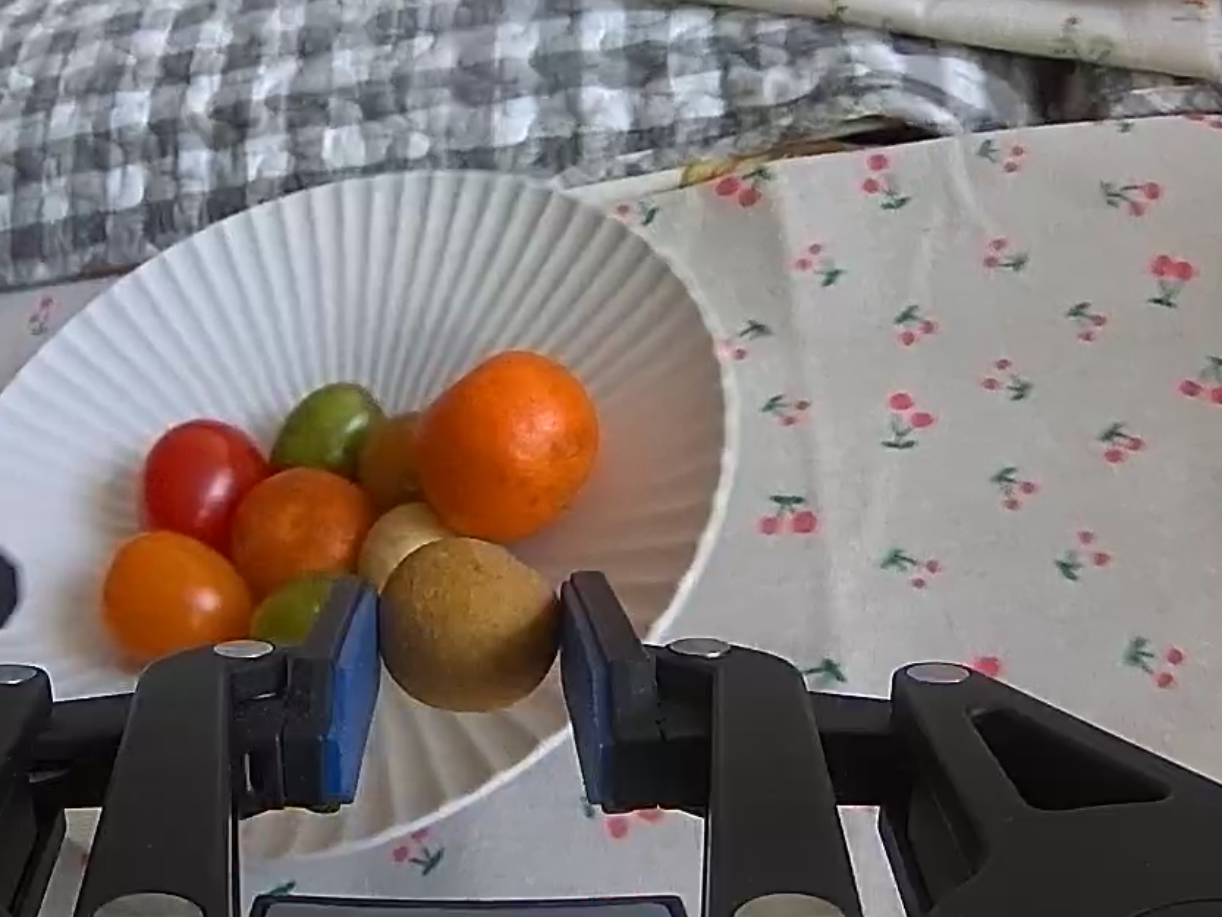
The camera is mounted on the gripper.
Moving the red tomato at (204, 465) which way, right or left, would make it more off-centre in the picture?
a) left b) right
-> a
To correct an aim that landed on the orange tomato at (514, 433) when the green tomato at (326, 433) was the target, which way in the image should it move, left or right?
a) right b) left
-> b
If something were placed exactly halfway between the orange tomato at (514, 433) and the red tomato at (204, 465), would it appear to the right of the orange tomato at (514, 433)?
a) no b) yes
-> a
